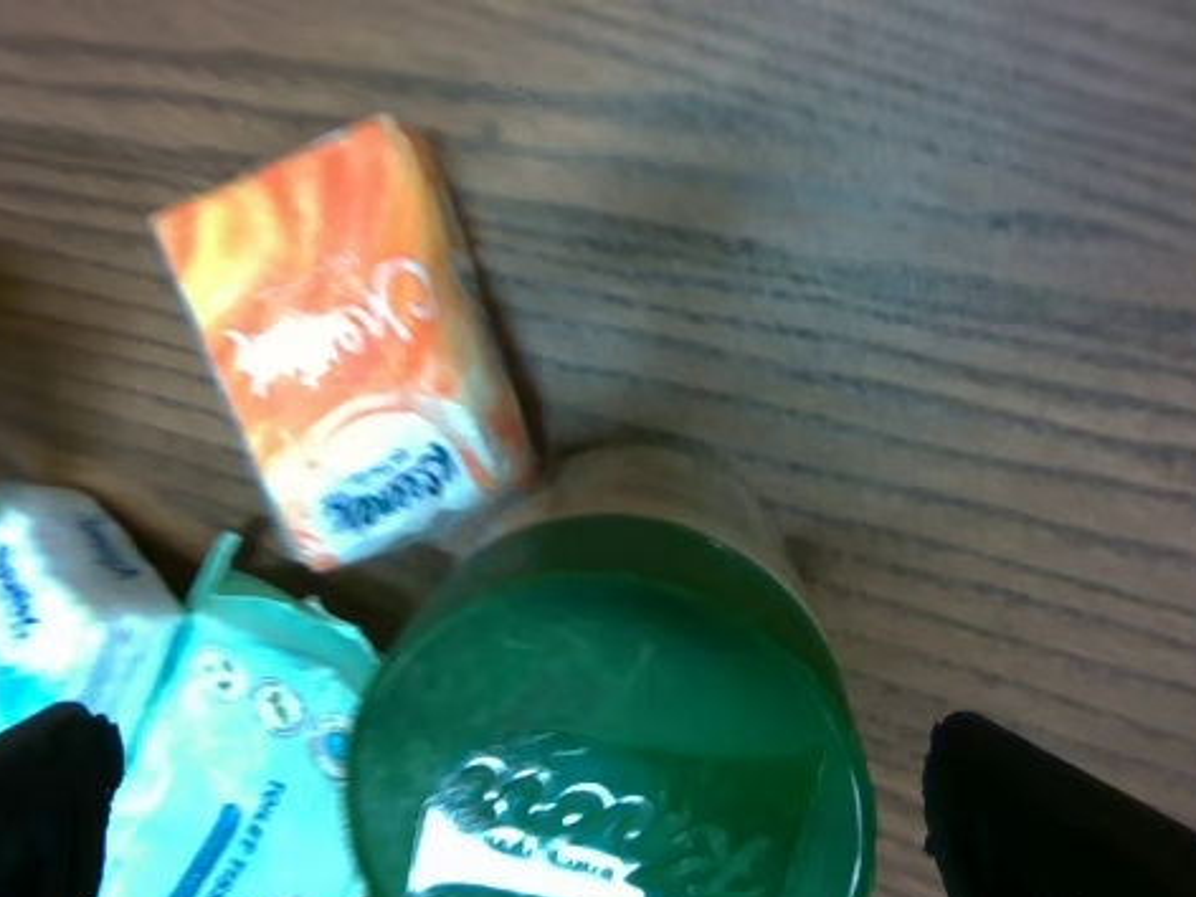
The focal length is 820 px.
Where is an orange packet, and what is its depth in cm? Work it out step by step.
Location: (315, 252)
Endpoints: (278, 162), (434, 525)
Apparent size = √((434 − 278)² + (525 − 162)²) = 395 px
Actual size ≈ 7.4 cm
Distance from the camera = focal length × actual size ÷ apparent size = 820 × 7.4 ÷ 395 = 15.4 cm
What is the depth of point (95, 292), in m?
0.190
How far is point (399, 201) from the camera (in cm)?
14.8
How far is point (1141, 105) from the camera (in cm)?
14.8
